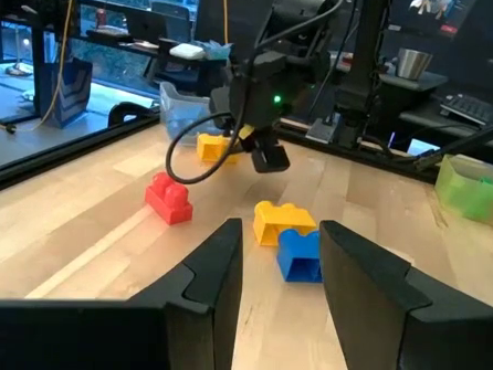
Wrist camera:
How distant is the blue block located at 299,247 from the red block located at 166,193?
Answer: 16 cm
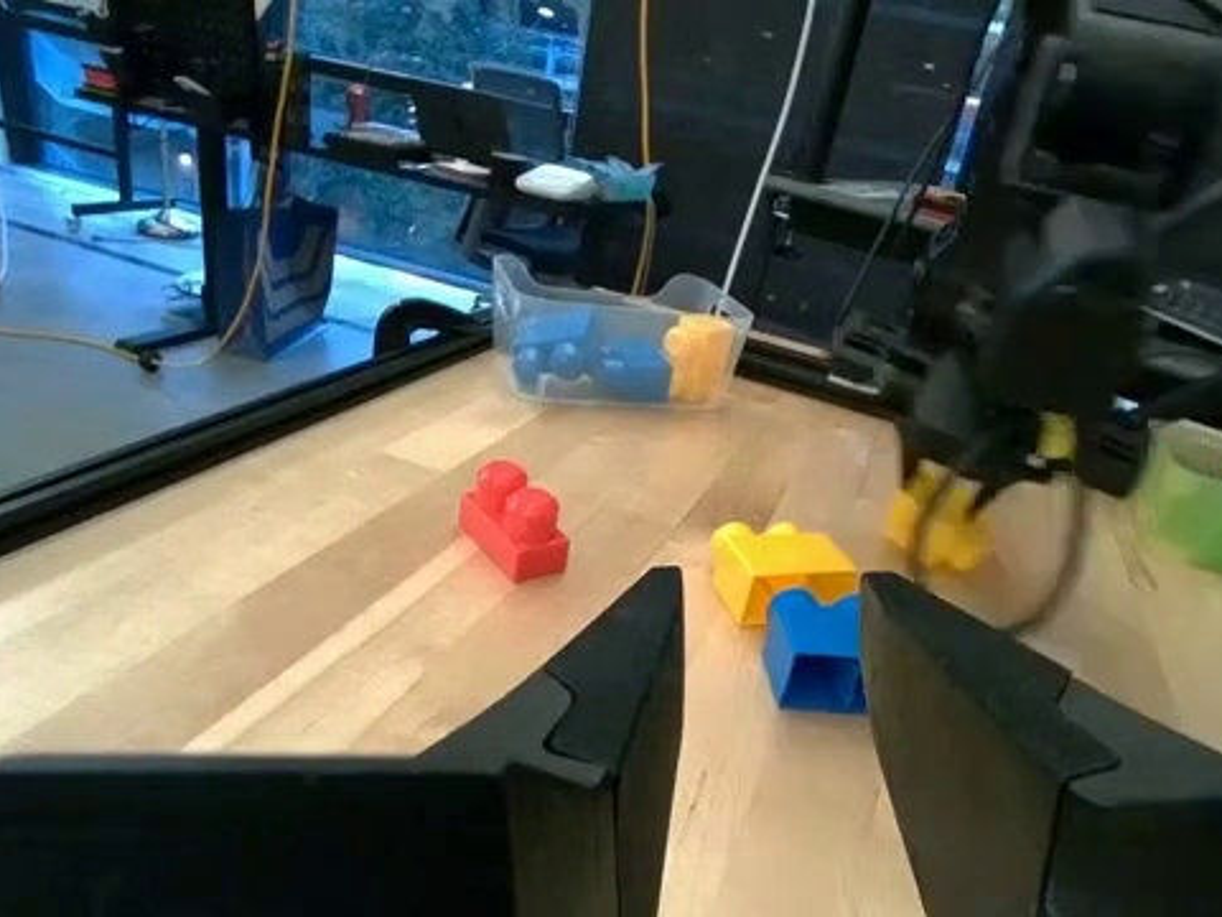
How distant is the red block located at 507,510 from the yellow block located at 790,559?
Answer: 15 cm
